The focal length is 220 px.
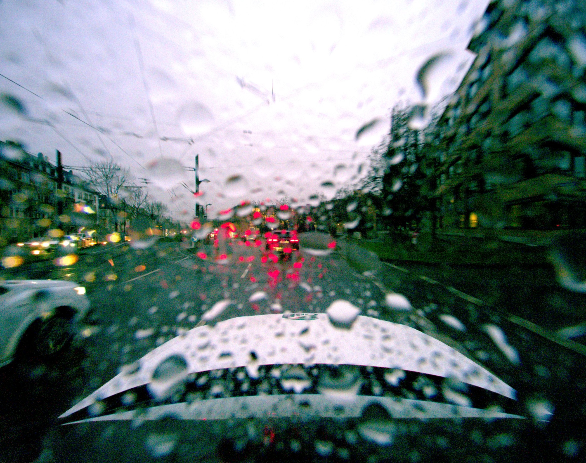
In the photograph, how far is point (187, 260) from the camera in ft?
60.5

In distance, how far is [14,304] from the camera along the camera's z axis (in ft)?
7.63

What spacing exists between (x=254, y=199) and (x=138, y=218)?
21402 millimetres

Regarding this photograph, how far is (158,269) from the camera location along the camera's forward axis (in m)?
8.94

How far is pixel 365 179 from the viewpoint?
15.1 m

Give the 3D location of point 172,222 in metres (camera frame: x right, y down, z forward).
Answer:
(-10.26, -0.63, 18.06)

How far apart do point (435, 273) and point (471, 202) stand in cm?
2404

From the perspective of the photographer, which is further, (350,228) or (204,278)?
(350,228)

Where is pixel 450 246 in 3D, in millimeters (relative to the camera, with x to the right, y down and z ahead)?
(10739, 1100, 15350)

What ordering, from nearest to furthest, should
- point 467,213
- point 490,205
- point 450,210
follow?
1. point 490,205
2. point 467,213
3. point 450,210

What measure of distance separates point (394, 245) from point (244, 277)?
45.1ft

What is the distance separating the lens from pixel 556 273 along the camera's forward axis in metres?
6.78

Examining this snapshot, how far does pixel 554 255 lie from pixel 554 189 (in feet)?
22.2

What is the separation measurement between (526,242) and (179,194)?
2653cm

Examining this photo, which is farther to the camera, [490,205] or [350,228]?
[350,228]

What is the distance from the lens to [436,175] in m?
13.8

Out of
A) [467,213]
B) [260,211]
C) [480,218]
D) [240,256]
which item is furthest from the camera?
[260,211]

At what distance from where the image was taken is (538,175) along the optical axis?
14.4 meters

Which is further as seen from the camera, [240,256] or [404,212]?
[404,212]

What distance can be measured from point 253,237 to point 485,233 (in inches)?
1072

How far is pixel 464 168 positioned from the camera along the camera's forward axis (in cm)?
1281

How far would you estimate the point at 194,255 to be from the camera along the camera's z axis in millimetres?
18656

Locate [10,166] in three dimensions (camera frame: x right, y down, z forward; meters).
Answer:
(-52.01, -11.46, 39.78)
